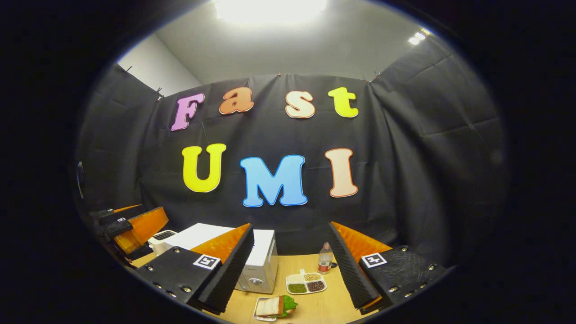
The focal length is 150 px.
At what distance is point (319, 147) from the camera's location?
763mm

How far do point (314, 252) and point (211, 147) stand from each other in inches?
35.44

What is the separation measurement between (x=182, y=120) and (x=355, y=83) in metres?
1.296

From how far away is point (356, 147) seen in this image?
2.517 feet

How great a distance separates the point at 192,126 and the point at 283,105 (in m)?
0.606

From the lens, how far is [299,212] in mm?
710

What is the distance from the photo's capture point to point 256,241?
0.462 meters

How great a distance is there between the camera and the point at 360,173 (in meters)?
0.744

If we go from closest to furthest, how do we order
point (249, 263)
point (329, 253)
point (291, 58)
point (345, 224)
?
point (249, 263)
point (329, 253)
point (345, 224)
point (291, 58)

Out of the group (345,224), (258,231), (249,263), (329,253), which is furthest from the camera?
(345,224)

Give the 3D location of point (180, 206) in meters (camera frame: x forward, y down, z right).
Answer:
(0.672, 0.296, -0.681)

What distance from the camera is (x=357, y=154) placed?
2.496 ft

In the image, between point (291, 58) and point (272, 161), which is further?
point (291, 58)

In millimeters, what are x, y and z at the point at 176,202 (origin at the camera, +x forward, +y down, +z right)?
(672, 274, -716)

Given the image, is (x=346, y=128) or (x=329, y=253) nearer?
(x=329, y=253)

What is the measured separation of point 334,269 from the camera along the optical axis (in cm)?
46.8

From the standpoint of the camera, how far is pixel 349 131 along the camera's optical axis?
2.567ft

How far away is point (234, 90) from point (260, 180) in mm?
694

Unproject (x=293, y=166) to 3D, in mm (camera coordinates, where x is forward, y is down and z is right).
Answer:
(744, 9, 24)

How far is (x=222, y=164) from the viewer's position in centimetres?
72.9

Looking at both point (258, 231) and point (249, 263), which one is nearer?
point (249, 263)

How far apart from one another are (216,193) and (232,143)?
32.6 centimetres

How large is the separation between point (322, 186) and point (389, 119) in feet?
2.151
